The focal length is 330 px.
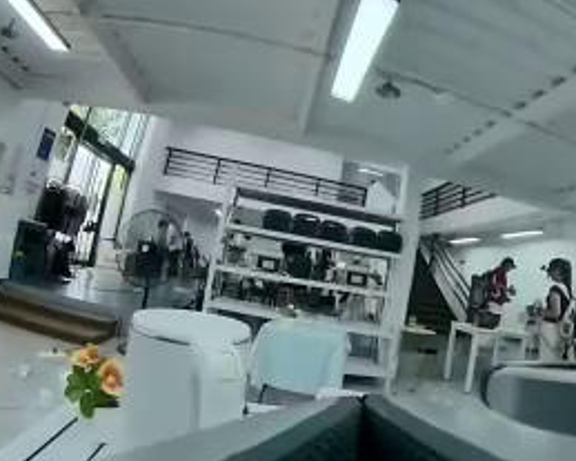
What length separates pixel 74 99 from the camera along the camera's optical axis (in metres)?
3.822

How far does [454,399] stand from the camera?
2861mm

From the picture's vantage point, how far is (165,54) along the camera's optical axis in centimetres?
307.3

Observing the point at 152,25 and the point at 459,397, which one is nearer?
the point at 152,25

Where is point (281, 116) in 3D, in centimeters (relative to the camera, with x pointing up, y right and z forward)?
(133.6, -10.3, 389.7)

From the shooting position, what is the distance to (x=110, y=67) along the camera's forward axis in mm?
3713

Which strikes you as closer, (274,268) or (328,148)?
(274,268)

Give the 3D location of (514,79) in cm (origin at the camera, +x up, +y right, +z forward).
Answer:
(124.6, 175.0, 214.9)

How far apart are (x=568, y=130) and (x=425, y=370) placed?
323.2cm

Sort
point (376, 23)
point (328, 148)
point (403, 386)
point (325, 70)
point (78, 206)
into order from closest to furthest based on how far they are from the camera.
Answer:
1. point (376, 23)
2. point (325, 70)
3. point (403, 386)
4. point (328, 148)
5. point (78, 206)

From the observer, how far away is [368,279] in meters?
3.476

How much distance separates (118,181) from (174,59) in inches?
117.39

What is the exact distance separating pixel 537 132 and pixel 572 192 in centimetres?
174.2

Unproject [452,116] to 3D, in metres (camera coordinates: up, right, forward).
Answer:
(1.163, 1.604, 2.987)

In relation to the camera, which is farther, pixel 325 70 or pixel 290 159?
pixel 290 159

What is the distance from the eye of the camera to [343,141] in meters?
3.910

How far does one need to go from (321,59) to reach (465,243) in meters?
4.215

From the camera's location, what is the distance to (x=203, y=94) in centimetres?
378.6

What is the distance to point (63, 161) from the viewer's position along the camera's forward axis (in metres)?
4.817

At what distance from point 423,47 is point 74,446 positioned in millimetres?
2771

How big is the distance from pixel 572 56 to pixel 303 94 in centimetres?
243.6

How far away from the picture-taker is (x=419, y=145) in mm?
3839

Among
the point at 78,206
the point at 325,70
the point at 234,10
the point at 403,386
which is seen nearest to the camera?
the point at 234,10
